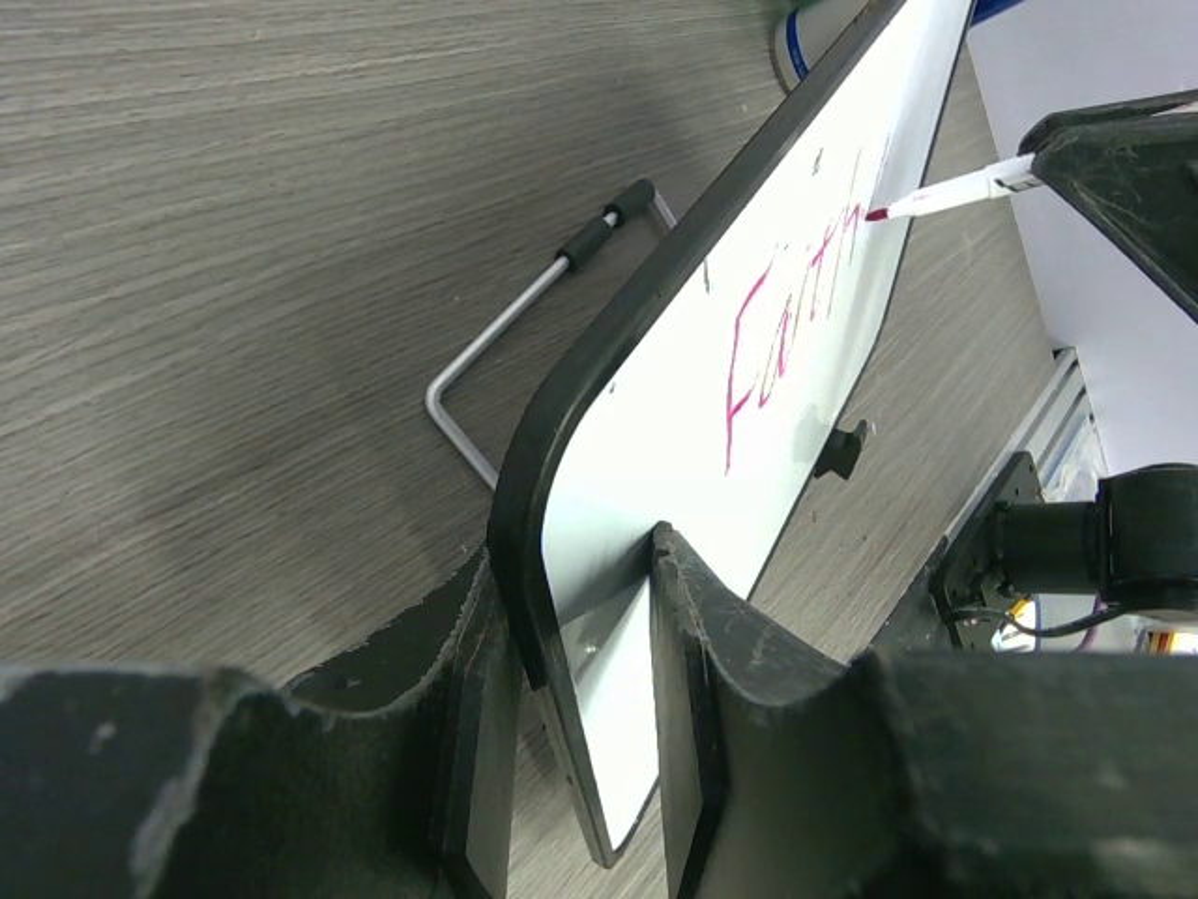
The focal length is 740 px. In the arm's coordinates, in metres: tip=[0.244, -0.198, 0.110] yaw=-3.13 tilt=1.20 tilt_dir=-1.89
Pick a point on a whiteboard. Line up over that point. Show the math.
Whiteboard: pixel (693, 407)
Spot straight below the gripper: (381, 562)
Offset right in the picture ≈ 0.005 m
Offset up in the picture ≈ 0.024 m
Picture right, in the arm's axes = (cos(yaw), sin(yaw)) = (cos(-3.13), sin(-3.13)) = (-1.000, -0.012)
Picture up, in the arm's axes = (-sin(yaw), cos(yaw)) = (0.012, -1.000)
Move = offset right · picture right + offset up · picture up = 0.005 · (-1.000, -0.012) + 0.024 · (0.012, -1.000) = (-0.005, -0.024) m
New position = tip + move = (0.244, -0.198) + (-0.005, -0.024) = (0.239, -0.222) m
Length of the move = √((-0.005)² + (-0.024)²) = 0.025 m
Already lined up (within 0.02 m)? 0.025 ≥ 0.02, so no
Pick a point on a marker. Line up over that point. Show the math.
Marker: pixel (1008, 176)
Spot straight below the gripper: (381, 562)
Offset right in the picture ≈ 0.122 m
Offset up in the picture ≈ 0.111 m
Picture right, in the arm's axes = (cos(yaw), sin(yaw)) = (cos(-3.13), sin(-3.13)) = (-1.000, -0.012)
Picture up, in the arm's axes = (-sin(yaw), cos(yaw)) = (0.012, -1.000)
Move = offset right · picture right + offset up · picture up = 0.122 · (-1.000, -0.012) + 0.111 · (0.012, -1.000) = (-0.121, -0.112) m
New position = tip + move = (0.244, -0.198) + (-0.121, -0.112) = (0.123, -0.310) m
Length of the move = √((-0.121)² + (-0.112)²) = 0.165 m
Already lined up (within 0.02 m)? 0.165 ≥ 0.02, so no
